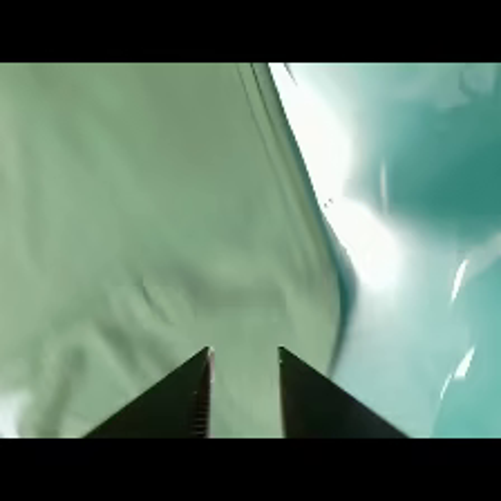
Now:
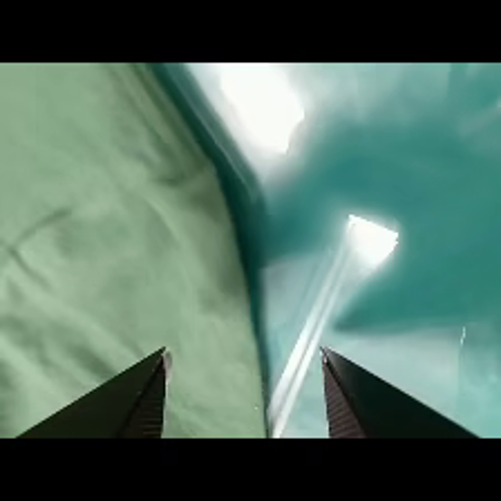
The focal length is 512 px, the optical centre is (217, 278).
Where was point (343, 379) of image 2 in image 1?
on the gripper
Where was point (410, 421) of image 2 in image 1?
on the gripper
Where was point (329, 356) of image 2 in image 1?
on the gripper
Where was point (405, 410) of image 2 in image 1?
on the gripper
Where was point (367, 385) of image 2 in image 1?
on the gripper
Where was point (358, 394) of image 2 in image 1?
on the gripper
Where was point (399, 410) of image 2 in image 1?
on the gripper
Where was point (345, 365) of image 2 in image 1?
on the gripper
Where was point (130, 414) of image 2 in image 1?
on the gripper
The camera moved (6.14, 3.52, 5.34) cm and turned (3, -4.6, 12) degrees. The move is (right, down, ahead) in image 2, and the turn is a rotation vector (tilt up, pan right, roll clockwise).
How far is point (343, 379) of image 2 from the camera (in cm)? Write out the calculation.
In image 1: it moves with the camera, so can't triangulate
Depth ~ 13.8 cm
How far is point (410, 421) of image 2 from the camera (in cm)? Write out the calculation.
In image 1: it moves with the camera, so can't triangulate
Depth ~ 11.1 cm
